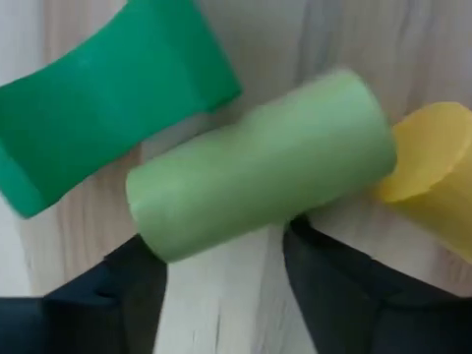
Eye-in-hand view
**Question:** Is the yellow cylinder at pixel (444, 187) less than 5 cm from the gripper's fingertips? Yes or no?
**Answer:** no

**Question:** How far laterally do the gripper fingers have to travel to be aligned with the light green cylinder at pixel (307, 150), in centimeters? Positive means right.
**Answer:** 1.6

